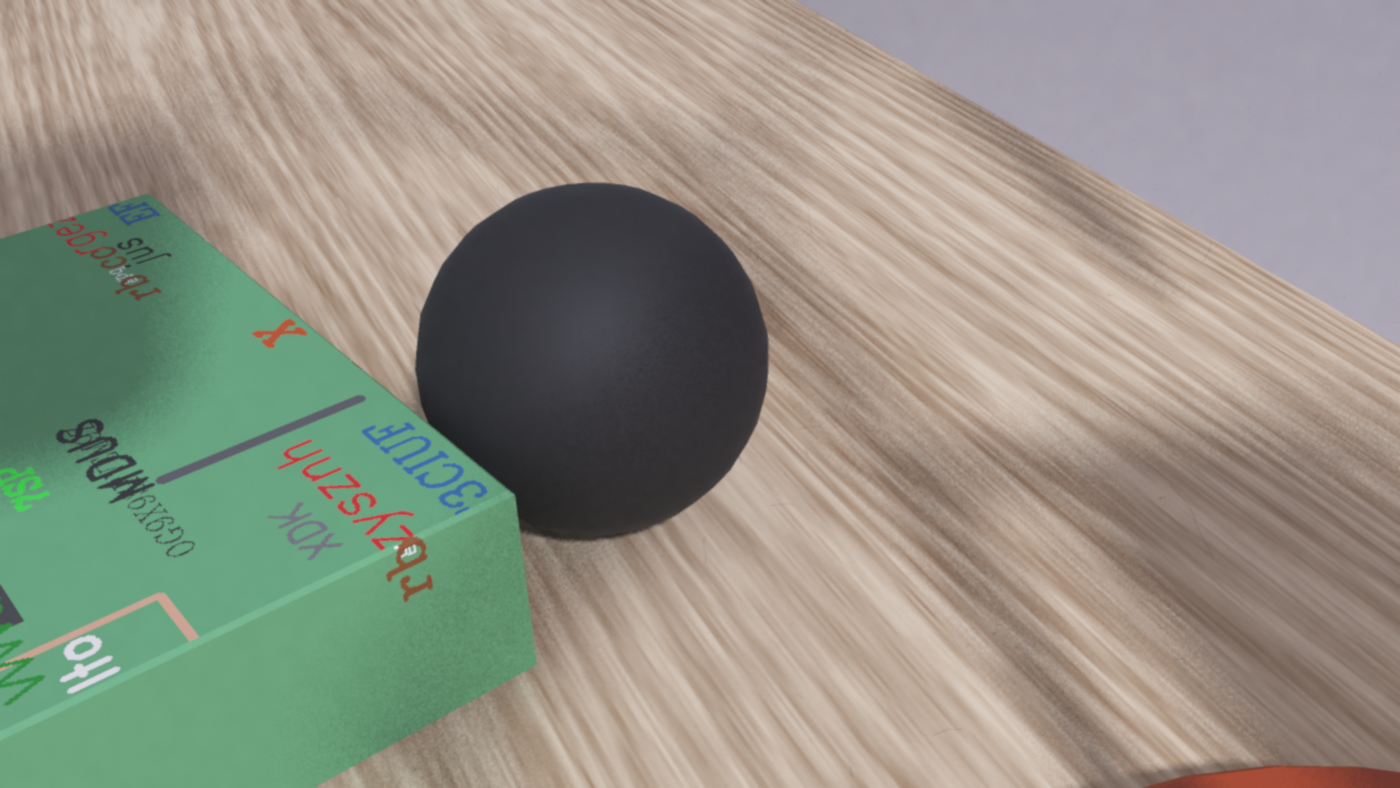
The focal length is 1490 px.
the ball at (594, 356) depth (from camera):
25.1 cm
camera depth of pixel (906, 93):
47.7 cm
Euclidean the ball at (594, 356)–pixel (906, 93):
25.7 cm
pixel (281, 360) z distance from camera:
27.8 cm
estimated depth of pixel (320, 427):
25.8 cm
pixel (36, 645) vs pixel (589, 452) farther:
Pixel (589, 452)
